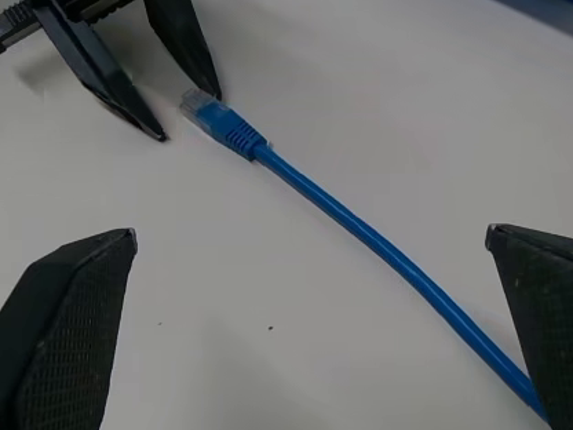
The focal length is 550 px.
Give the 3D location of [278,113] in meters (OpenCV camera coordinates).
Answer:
(-0.003, -0.043, 0.228)

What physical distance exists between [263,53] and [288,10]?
3.2 cm

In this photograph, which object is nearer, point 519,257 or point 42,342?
point 42,342

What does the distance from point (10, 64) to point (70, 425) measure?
239 millimetres

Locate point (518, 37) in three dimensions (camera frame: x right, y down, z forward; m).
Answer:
(0.104, -0.079, 0.244)

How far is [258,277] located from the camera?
0.187m

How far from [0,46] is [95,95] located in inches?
2.12

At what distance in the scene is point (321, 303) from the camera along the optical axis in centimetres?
18.0

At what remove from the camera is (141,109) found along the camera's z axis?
0.217 metres

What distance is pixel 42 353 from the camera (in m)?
0.062

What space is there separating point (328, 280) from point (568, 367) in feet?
0.355

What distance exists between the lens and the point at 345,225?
0.189 m

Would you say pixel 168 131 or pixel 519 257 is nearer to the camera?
pixel 519 257

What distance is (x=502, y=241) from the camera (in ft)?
0.329

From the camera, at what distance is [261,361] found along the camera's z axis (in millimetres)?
168

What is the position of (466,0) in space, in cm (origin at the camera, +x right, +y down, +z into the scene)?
(8.6, -10.3, 26.0)

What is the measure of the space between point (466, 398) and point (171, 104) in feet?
0.525

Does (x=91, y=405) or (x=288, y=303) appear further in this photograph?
(x=288, y=303)

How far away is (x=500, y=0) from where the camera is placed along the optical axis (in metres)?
0.258

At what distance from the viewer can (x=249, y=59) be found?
248 millimetres

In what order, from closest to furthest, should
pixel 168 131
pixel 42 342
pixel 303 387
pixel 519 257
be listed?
pixel 42 342 < pixel 519 257 < pixel 303 387 < pixel 168 131

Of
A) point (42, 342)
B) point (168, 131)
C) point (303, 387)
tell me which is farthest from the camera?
point (168, 131)
